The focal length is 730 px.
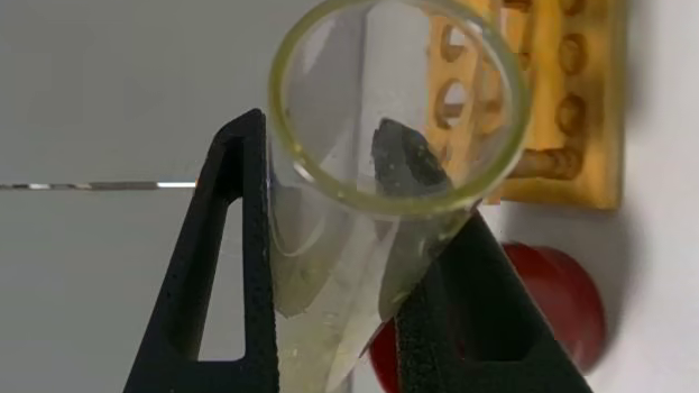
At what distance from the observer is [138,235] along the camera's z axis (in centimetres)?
46.1

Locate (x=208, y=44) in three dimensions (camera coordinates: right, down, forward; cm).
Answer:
(-9.6, -10.3, 47.6)

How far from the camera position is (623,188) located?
362 millimetres

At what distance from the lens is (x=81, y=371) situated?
0.448m

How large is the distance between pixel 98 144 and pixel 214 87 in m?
0.088

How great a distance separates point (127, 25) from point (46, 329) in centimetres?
19.9

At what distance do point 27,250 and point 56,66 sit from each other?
115 mm

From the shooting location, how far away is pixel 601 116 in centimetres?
35.4

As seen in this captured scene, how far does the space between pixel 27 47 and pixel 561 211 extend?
319 millimetres

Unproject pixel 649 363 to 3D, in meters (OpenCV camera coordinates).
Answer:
(0.136, 0.076, 0.354)

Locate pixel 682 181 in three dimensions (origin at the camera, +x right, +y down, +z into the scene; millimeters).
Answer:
(144, -7, 337)

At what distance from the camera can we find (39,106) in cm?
42.2

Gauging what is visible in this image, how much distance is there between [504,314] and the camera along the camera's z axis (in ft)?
0.306

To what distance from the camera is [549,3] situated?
0.373 meters

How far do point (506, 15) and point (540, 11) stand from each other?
19 millimetres

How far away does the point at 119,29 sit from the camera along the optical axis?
44.4cm

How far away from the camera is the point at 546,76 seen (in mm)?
375

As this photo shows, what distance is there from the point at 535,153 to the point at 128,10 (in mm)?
266
